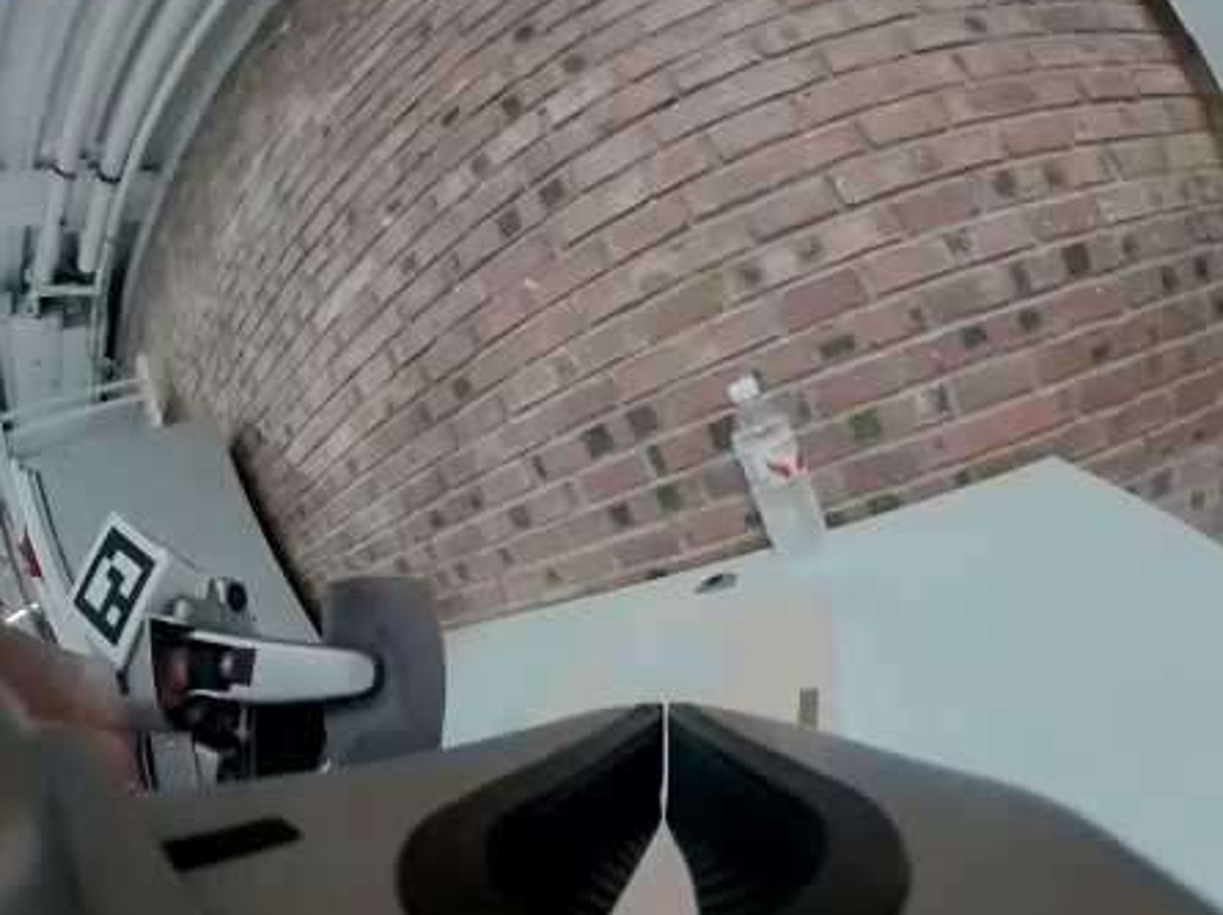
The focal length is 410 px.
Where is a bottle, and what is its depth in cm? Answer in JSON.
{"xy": [762, 438], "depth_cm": 45.8}
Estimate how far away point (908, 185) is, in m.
0.40
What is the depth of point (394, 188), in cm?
54.8
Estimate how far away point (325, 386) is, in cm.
71.8
